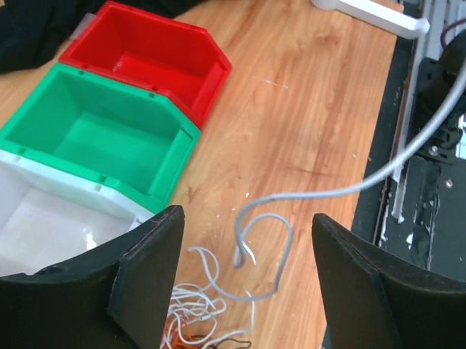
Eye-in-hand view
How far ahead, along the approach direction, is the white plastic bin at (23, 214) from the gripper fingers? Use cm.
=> 11.3 cm
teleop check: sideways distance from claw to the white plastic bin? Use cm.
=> 26.4 cm to the left
